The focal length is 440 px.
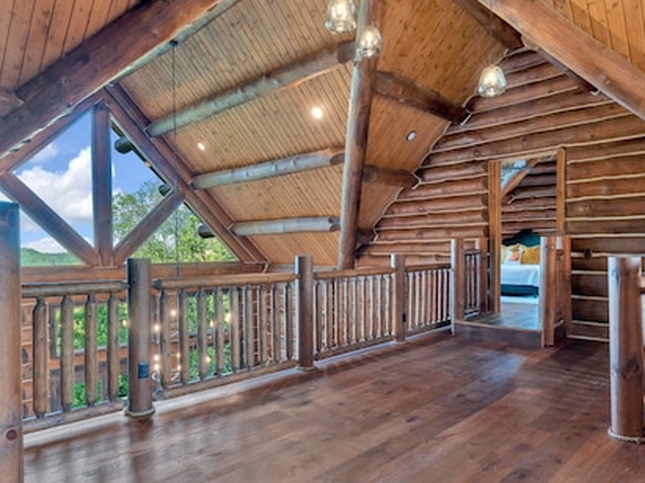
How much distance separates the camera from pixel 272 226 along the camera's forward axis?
893cm

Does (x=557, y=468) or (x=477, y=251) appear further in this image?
(x=477, y=251)

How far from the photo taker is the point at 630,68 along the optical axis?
13.9 ft

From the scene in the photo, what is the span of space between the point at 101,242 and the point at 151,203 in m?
1.41

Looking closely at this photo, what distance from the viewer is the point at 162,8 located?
14.3 ft

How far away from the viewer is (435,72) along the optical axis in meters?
6.24

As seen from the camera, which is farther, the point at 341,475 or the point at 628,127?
the point at 628,127

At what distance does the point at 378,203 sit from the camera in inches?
306

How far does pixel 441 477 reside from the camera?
2.04 m

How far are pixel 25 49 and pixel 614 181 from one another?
6677 millimetres

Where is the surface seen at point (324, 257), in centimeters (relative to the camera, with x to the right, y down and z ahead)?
(3, 37, 918)

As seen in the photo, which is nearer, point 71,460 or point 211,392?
point 71,460

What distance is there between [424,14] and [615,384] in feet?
15.6

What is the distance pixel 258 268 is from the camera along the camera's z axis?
33.5 ft

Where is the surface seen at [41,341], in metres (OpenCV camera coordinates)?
(-1.64, 0.59, 2.53)

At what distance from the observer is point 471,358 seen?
172 inches

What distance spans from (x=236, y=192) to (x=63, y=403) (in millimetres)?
6576

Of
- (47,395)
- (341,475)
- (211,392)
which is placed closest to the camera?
(341,475)

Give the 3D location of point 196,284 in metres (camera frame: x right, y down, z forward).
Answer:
(-0.92, 0.32, 3.20)

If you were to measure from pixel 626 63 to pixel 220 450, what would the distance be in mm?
4861

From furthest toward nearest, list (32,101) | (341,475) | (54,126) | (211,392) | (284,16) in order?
(54,126), (284,16), (32,101), (211,392), (341,475)

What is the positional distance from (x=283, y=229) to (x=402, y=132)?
319 cm

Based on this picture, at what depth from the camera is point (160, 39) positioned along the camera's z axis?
14.6 feet
